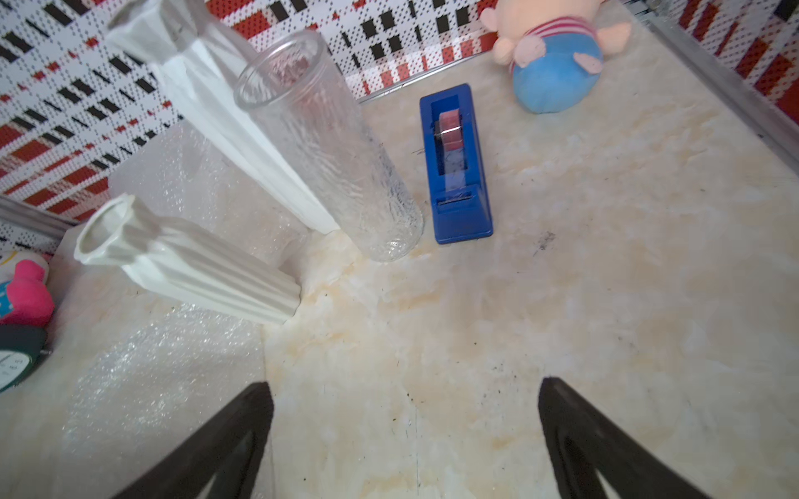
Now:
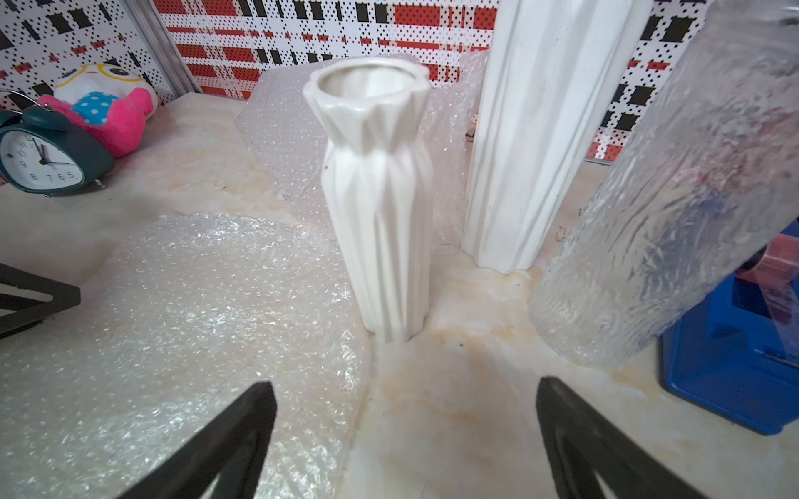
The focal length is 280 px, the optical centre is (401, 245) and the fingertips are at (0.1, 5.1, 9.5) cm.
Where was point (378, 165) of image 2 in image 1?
[145, 261]
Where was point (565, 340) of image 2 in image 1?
[381, 251]
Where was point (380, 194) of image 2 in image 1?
[161, 272]
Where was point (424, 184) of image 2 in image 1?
[186, 247]
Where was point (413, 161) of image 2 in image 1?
[166, 243]
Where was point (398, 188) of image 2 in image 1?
[168, 262]
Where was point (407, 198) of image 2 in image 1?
[181, 262]
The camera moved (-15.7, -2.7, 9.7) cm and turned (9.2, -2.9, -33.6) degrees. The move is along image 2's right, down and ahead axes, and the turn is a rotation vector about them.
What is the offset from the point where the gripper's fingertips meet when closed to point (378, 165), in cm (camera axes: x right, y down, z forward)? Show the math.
In image 1: (145, 261)
Lens distortion: small
Corrected for the turn = (145, 261) rotated by (-9.2, 2.9, 33.6) degrees = (193, 169)
Parallax in x = 193 - 378 = -185 px
Pixels from centre = 193 - 401 = -208 px
Depth = (focal length * move right - pixels from centre * move ahead) / parallax = (280 * (-15.7) - (-208) * 9.7) / (-185) = (-4396 - (-2017.6)) / (-185) = -2378.4 / (-185) = 12.9 cm
Right of the camera ~ -1.1 cm
Down from the camera ~ -3.5 cm
Offset = (right, down, depth) - fingertips = (-1.1, -3.5, 12.9) - (0.1, 5.1, 9.5) = (-1.2, -8.6, 3.4) cm
Is that point where the fingertips would close? no
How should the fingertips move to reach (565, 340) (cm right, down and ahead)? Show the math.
In image 1: (381, 251)
Lens distortion: small
Corrected for the turn = (381, 251) rotated by (-9.2, 2.9, 33.6) degrees = (381, 286)
Parallax in x = 381 - 565 = -184 px
Pixels from centre = 381 - 401 = -20 px
Depth = (focal length * move right - pixels from centre * move ahead) / parallax = (280 * (-15.7) - (-20) * 9.7) / (-184) = (-4396 - (-194)) / (-184) = -4202 / (-184) = 22.8 cm
Right of the camera ~ 13.4 cm
Down from the camera ~ 7.2 cm
Offset = (right, down, depth) - fingertips = (13.4, 7.2, 22.8) - (0.1, 5.1, 9.5) = (13.3, 2.1, 13.3) cm
Is that point where the fingertips would close? no
